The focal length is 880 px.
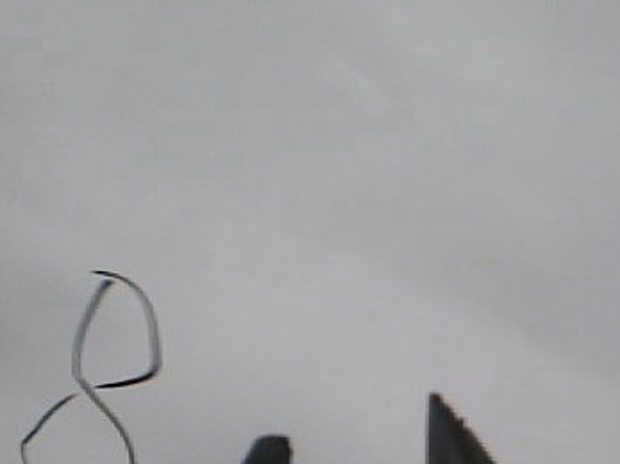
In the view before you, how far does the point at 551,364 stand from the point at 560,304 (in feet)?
0.067

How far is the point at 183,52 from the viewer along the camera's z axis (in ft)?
1.100

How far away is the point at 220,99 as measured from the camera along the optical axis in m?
0.331

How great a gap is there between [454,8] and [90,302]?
8.05 inches

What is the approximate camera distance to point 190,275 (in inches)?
13.96

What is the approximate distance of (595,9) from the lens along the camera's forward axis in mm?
254

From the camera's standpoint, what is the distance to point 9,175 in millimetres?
395

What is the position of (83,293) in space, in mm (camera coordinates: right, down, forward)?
(-98, 27, 387)

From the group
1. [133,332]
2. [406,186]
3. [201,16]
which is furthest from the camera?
[133,332]

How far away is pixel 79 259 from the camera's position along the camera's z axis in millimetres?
385

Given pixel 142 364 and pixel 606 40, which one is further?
pixel 142 364

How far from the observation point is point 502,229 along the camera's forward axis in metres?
0.280

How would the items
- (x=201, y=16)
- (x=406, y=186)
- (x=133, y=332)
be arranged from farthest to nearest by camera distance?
(x=133, y=332), (x=201, y=16), (x=406, y=186)

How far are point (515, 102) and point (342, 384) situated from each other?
121 millimetres

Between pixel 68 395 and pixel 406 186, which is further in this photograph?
pixel 68 395

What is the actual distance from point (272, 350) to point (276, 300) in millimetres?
20

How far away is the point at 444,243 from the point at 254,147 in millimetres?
82

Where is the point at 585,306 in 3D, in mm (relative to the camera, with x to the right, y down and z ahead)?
(85, 23, 269)

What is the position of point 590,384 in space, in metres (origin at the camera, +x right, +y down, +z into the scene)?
(0.088, 0.048, 0.272)

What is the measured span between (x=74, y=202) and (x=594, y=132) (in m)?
0.220

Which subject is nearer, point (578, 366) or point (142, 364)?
point (578, 366)

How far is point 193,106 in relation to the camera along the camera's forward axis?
1.109 ft

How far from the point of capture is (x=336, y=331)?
0.321m
